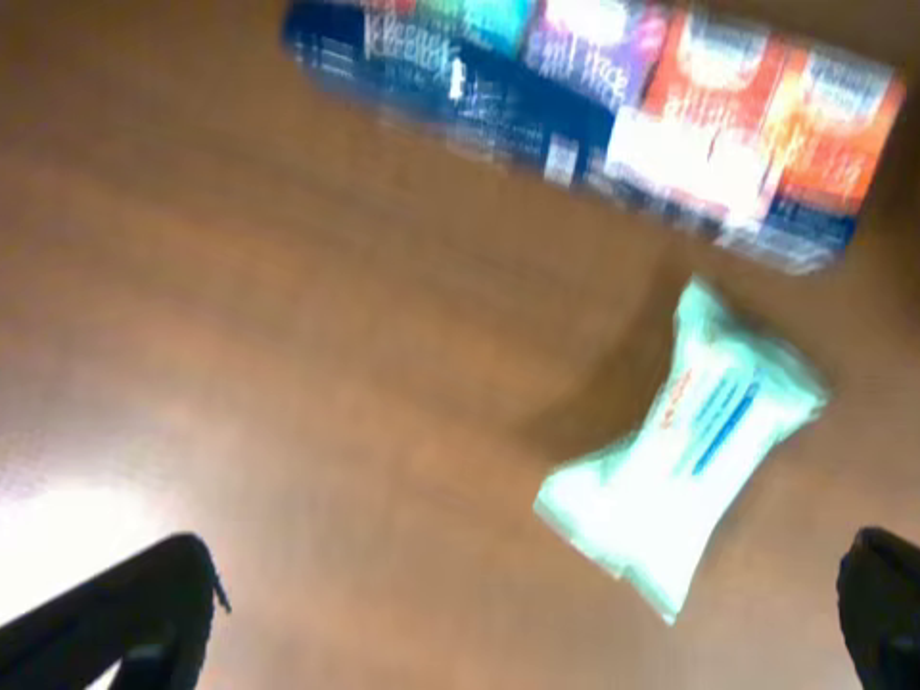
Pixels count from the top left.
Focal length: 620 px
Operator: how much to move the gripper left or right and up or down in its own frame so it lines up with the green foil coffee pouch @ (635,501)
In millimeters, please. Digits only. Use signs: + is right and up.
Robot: [44, -114]
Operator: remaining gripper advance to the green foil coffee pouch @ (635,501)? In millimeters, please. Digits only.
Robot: 150
